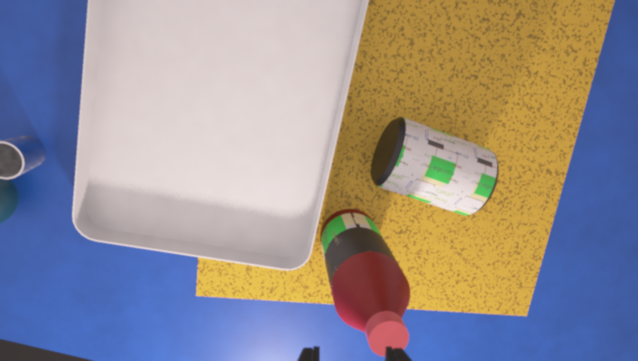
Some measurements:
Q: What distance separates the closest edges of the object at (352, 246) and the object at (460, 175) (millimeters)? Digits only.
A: 41
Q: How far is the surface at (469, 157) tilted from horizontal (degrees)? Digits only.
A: 40
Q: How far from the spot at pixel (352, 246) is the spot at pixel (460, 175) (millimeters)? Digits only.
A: 124
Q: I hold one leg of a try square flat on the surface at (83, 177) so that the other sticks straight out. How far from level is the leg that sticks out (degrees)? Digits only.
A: 0
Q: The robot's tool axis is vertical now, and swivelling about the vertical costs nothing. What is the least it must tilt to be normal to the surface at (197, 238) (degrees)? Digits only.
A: 1
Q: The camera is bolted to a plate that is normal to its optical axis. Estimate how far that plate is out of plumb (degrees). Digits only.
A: 74
